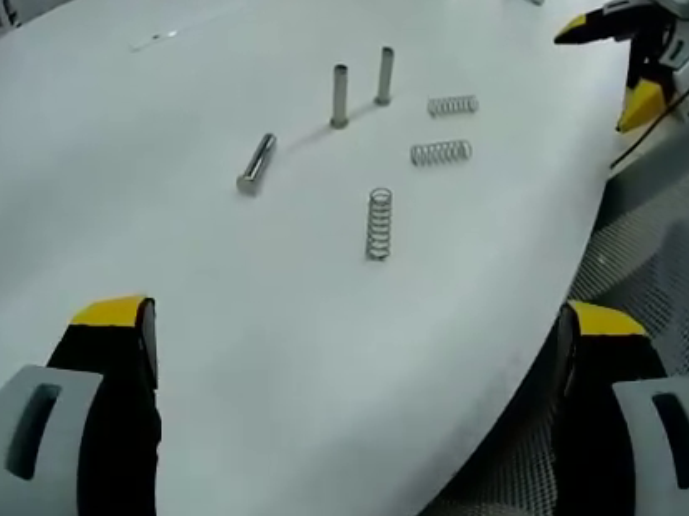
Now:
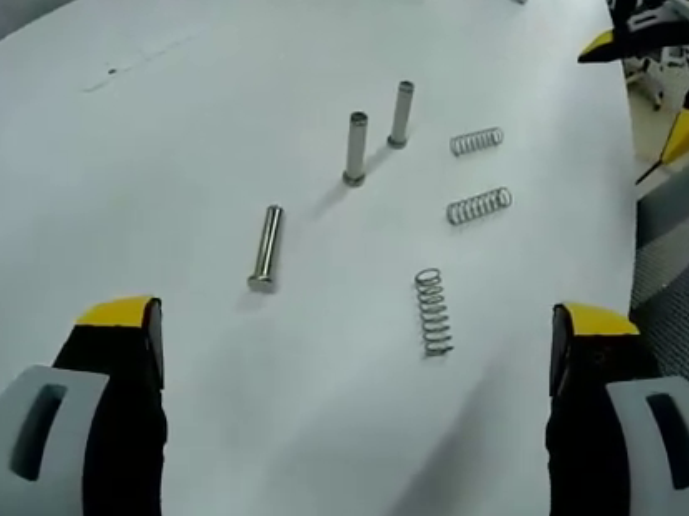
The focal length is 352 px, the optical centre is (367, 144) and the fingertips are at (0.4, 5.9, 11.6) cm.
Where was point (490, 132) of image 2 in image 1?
[466, 99]
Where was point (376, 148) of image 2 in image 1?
[362, 103]
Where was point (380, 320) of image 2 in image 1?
[335, 225]
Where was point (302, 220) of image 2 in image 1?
[290, 148]
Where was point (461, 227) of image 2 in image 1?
[422, 167]
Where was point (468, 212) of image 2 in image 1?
[428, 155]
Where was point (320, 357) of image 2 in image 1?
[282, 245]
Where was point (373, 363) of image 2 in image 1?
[323, 257]
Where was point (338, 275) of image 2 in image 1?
[310, 188]
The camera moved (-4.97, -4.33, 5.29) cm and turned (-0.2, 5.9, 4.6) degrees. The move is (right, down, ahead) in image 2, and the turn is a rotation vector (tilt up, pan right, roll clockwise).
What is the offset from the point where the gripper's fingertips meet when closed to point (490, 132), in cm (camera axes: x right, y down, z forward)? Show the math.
Match in image 1: (466, 99)
Lens distortion: small
Corrected for the turn = (466, 99) rotated by (0.2, -5.9, -4.6) degrees = (424, 93)
Parallax in x = 424 - 490 = -66 px
Pixels from centre = 424 - 367 = 57 px
Depth = (focal length * move right - pixels from centre * move ahead) / parallax = (352 * (-4.97) - 57 * 5.29) / (-66) = (-1749.44 - 301.53) / (-66) = -2050.97 / (-66) = 31.1 cm
Right of the camera ≈ 11.3 cm
Down from the camera ≈ -1.1 cm
From the fingertips = (right, down, depth) - fingertips = (11.3, -1.1, 31.1) - (0.4, 5.9, 11.6) = (10.9, -7.0, 19.5) cm
Would closing now pinch that exact spot? no
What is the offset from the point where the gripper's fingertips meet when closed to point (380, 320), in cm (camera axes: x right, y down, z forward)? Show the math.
Match in image 1: (335, 225)
Lens distortion: too large to triangulate
Estimated depth ≈ 18.3 cm
Right of the camera ≈ 0.7 cm
Down from the camera ≈ 10.0 cm
From the fingertips = (right, down, depth) - fingertips = (0.7, 10.0, 18.3) - (0.4, 5.9, 11.6) = (0.3, 4.1, 6.7) cm
Would closing now pinch that exact spot? no
